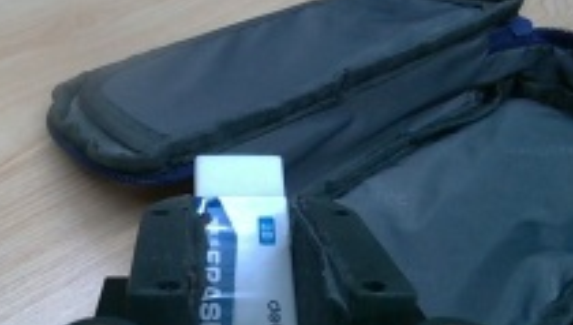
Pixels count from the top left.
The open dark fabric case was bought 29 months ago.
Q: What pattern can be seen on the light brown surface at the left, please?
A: Wood grain
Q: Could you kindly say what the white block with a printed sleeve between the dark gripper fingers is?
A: An eraser
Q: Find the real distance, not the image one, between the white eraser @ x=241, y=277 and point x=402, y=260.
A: around 0.133 m
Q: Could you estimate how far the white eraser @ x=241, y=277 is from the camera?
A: around 0.109 m
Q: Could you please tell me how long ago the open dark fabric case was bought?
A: The open dark fabric case was bought 29 months ago.
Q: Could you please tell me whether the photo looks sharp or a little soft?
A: The photo looks a little soft and lacks fine detail.
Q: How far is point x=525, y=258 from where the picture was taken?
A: around 0.240 m
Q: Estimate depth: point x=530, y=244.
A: around 0.246 m
